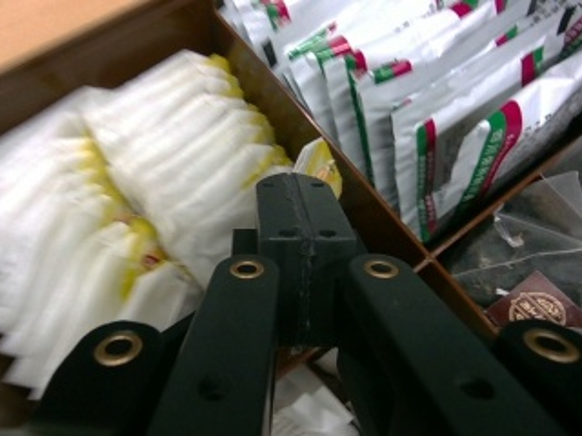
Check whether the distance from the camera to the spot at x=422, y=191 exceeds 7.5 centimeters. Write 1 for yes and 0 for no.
1
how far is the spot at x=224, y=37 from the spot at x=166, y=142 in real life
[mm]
50 millimeters
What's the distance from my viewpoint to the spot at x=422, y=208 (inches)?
6.1 inches
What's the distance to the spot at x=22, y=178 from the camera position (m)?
0.131 meters
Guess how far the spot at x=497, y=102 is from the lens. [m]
0.146 meters
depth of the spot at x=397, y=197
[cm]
15.5 centimeters
